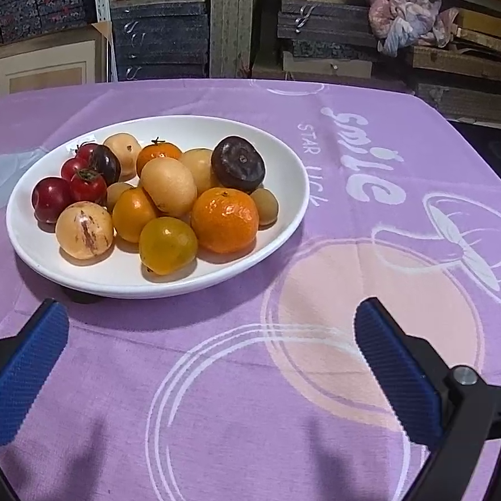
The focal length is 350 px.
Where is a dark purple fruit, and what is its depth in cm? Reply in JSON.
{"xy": [239, 167], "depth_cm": 26.1}
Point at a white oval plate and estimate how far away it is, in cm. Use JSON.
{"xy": [116, 275], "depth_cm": 23.7}
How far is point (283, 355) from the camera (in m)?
0.19
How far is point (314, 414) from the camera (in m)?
0.16
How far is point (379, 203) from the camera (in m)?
0.31
